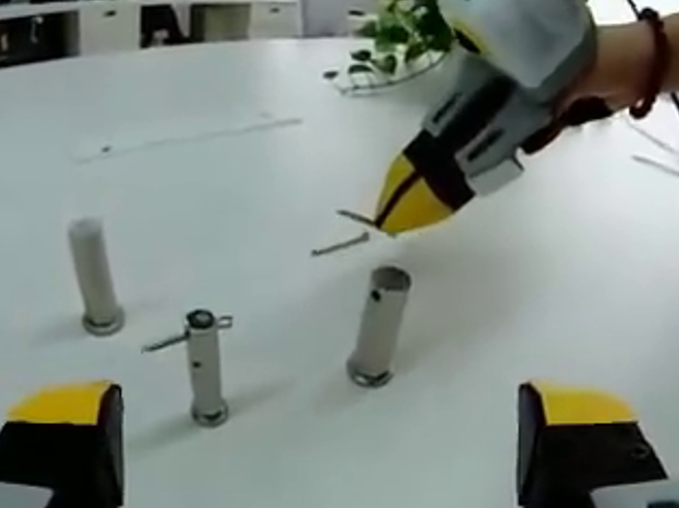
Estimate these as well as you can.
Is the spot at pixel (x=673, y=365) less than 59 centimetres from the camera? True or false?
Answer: True.
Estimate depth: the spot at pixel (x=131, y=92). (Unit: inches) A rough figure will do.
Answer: 25
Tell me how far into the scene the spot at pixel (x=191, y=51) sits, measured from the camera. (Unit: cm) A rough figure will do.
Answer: 95
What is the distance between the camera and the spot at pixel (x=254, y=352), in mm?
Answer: 247
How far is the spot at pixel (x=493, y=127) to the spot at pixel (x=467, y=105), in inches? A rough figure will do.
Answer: 1
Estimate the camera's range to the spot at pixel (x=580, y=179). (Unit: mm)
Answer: 536
